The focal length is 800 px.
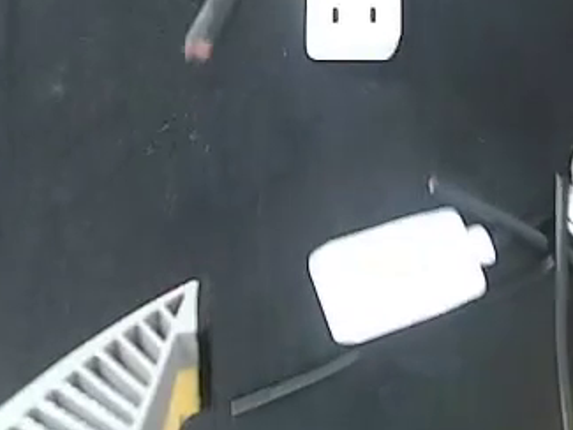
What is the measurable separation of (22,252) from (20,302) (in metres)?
0.016

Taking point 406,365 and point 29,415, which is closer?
point 29,415

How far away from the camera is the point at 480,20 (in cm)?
26.2

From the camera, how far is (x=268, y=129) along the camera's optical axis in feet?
0.858

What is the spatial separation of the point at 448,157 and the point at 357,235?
41mm

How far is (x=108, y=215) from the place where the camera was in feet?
0.857

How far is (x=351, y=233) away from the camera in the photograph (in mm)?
262

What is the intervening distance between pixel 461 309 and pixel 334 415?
53 millimetres

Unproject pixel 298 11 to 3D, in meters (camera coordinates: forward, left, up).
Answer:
(0.261, -0.004, 0.067)

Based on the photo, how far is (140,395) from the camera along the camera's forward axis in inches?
4.09

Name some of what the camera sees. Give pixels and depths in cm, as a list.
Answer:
- white socket [397, 275]: 24.3 cm

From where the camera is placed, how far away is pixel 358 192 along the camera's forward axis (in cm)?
26.2

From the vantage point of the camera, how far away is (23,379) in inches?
10.30

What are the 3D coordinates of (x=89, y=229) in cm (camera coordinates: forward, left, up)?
(26.1, 6.5, -0.5)

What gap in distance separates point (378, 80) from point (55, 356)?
0.456ft

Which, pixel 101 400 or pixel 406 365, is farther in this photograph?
pixel 406 365

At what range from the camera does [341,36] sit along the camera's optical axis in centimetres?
24.6

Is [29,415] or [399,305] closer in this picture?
[29,415]
